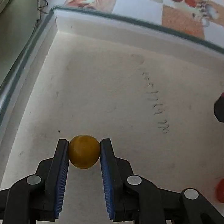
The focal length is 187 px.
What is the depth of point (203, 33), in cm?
20.4
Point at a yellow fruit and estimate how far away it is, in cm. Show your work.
Position in the image: (84, 151)
Edges: (84, 134), (84, 169)
Apparent size = 169 - 134 = 35 px
True size: about 2.2 cm
Distance = focal length * true size / apparent size = 187 * 2.2 / 35 = 11.8 cm
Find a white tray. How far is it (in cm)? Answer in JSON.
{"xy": [143, 34], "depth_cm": 16.6}
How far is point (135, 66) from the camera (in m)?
0.173
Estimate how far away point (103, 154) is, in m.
0.105
